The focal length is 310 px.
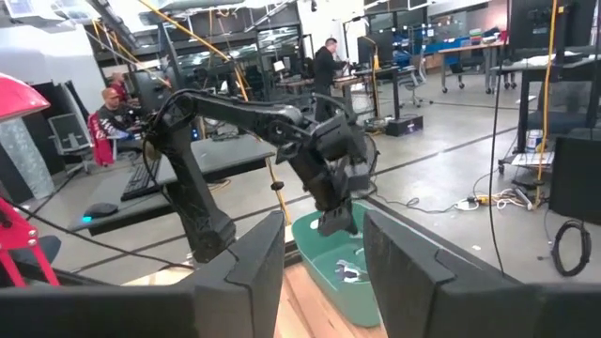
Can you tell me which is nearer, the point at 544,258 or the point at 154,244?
the point at 544,258

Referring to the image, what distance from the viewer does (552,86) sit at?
7.745ft

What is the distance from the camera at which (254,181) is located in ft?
12.258

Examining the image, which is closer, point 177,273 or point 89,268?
point 177,273

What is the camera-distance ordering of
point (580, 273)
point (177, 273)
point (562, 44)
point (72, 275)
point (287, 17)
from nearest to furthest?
point (72, 275), point (177, 273), point (580, 273), point (562, 44), point (287, 17)

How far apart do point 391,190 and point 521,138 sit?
124.8 centimetres

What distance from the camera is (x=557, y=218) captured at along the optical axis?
81.85 inches

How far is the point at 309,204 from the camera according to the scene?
300.9 cm

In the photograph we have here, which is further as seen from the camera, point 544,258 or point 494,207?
point 494,207

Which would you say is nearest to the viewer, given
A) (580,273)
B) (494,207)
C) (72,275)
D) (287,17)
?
(72,275)

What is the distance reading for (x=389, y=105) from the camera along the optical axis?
5.540 meters

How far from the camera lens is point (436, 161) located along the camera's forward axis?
3.397 meters

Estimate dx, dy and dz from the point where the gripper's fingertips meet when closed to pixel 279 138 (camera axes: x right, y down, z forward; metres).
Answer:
(-0.042, -0.074, 0.414)

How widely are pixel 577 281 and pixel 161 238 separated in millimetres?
3020

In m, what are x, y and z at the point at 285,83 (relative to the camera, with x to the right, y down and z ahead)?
(-0.244, -1.669, 5.790)

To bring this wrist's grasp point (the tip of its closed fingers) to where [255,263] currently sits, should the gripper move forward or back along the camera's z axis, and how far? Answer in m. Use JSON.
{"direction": "back", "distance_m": 0.043}

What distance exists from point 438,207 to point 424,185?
46.3 cm

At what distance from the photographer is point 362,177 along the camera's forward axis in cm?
54.8

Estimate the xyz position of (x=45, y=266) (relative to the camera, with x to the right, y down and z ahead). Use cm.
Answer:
(-40.3, 15.3, 48.0)

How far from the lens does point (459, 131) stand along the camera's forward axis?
13.767ft

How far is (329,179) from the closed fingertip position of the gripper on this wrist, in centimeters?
43.5

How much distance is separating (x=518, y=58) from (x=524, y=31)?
24.0 centimetres

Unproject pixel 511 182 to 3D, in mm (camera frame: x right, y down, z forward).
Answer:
(1862, 104, 2622)

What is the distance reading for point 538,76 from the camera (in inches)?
94.49

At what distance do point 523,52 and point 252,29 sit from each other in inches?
168.63

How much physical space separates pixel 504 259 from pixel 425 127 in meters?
3.220

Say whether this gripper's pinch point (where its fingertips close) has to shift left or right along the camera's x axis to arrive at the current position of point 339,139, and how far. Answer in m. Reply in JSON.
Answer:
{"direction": "right", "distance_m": 0.058}
